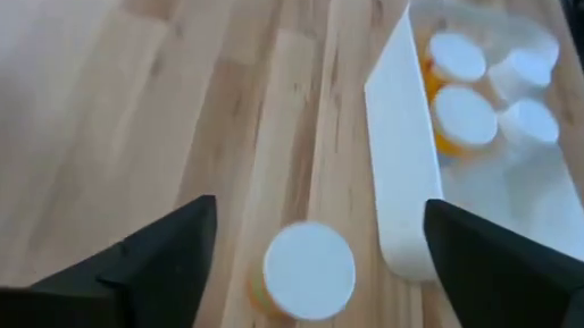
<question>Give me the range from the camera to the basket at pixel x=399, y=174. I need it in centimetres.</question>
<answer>24.8cm.</answer>
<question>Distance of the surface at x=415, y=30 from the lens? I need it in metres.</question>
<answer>0.275m.</answer>
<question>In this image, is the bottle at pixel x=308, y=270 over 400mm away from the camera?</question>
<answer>Nope.</answer>
